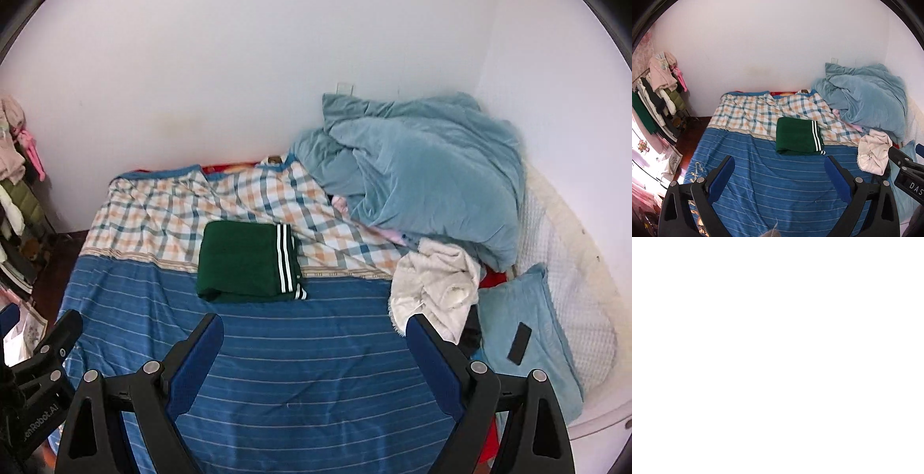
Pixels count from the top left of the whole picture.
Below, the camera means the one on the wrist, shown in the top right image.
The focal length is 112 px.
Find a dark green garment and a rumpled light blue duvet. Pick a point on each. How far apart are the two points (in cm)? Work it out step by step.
Dark green garment: at (797, 135), depth ≈ 72.1 cm
Rumpled light blue duvet: at (865, 98), depth ≈ 58.2 cm
Gap across the image ≈ 53.8 cm
Depth gap = 72.1 - 58.2 = 13.9 cm
Straight-line distance = sqrt(gap across the image^2 + depth gap^2) = sqrt(53.8^2 + 13.9^2) = 55.6 cm
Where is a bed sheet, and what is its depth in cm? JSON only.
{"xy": [778, 182], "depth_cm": 57.8}
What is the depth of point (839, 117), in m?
0.836
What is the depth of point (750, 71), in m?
1.051
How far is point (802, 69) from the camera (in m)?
1.013
